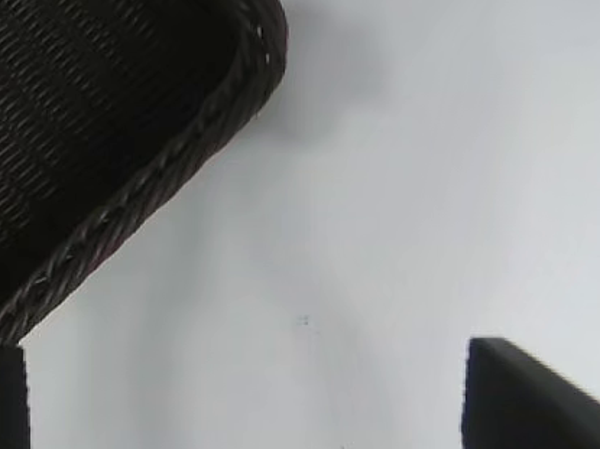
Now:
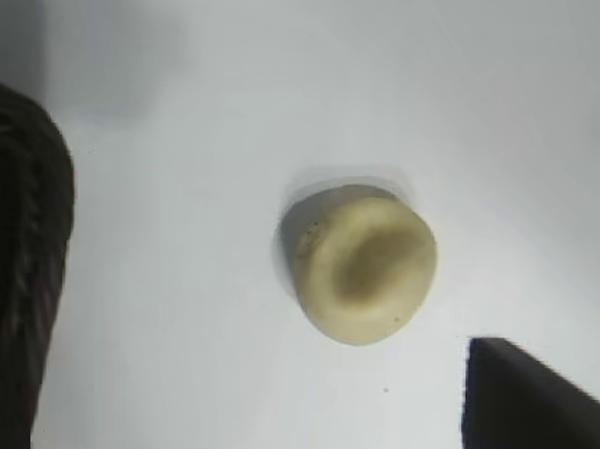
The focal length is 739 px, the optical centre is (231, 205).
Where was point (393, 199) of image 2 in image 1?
out of view
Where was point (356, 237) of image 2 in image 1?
out of view
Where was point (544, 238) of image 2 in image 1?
out of view
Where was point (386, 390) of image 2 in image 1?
out of view
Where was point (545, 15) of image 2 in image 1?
out of view
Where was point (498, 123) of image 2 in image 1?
out of view
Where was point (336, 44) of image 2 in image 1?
out of view
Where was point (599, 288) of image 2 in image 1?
out of view
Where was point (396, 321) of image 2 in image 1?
out of view
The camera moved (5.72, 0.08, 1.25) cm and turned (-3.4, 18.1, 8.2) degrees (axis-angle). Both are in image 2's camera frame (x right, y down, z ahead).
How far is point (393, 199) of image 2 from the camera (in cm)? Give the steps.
Same point in image 1: out of view, so can't triangulate
Depth by eye: about 31.6 cm
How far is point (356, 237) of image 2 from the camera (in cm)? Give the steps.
Same point in image 1: out of view, so can't triangulate
Depth by eye: about 29.7 cm
